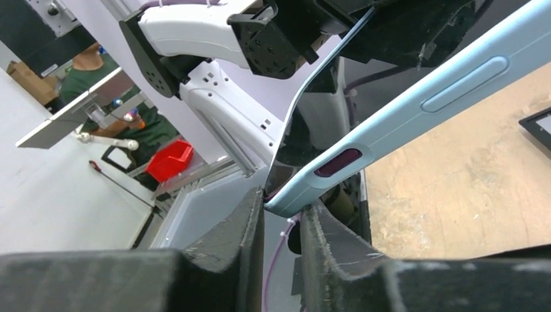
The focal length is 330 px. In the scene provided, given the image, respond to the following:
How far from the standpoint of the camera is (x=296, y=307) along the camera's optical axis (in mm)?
468

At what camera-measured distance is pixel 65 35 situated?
1.005 meters

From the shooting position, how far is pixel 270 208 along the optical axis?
4.96 inches

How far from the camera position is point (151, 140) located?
1.670 m

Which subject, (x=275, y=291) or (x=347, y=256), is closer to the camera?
(x=347, y=256)

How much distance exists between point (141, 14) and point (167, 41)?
5.1cm

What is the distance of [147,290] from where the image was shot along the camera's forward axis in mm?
32

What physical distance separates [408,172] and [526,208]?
18.4 centimetres

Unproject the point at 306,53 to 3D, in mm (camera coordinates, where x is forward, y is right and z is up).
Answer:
(261, 25, 81)

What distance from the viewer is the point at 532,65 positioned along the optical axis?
5.7 centimetres

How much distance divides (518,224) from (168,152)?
118.5cm

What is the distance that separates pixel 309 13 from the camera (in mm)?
249

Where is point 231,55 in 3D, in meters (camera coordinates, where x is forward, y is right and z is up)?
(0.331, -0.044, 0.100)

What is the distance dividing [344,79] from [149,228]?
3.159 meters

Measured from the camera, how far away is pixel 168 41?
0.395 m

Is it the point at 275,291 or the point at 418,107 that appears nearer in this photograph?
the point at 418,107

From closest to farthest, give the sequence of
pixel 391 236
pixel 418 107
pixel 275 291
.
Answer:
pixel 418 107
pixel 391 236
pixel 275 291

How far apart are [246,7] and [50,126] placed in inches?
39.64

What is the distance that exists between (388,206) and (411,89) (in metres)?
0.479

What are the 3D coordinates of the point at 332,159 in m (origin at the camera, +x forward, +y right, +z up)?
(0.093, 0.016, -0.001)

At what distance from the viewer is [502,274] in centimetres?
3.2

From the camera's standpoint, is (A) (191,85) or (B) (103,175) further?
(B) (103,175)

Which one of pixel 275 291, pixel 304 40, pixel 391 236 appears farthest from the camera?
pixel 275 291
